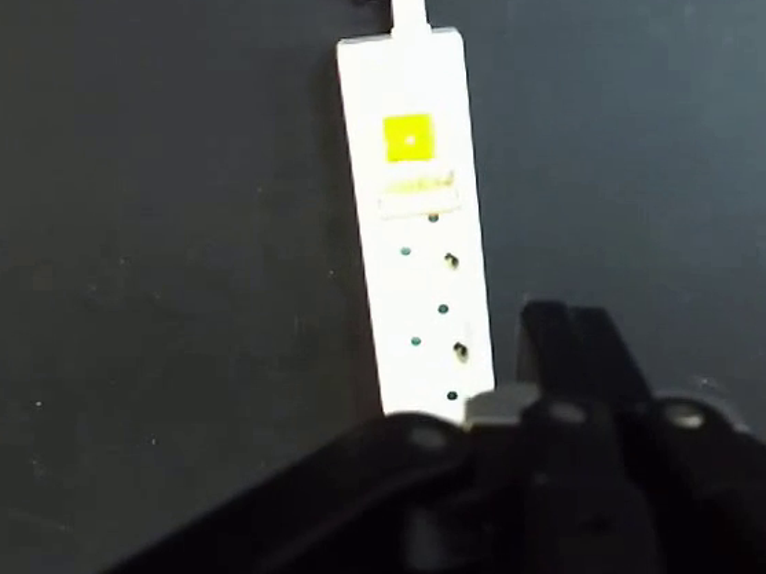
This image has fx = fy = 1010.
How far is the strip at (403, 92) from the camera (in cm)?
42.9
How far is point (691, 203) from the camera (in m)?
0.460
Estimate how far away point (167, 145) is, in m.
0.443
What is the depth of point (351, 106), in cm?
43.3
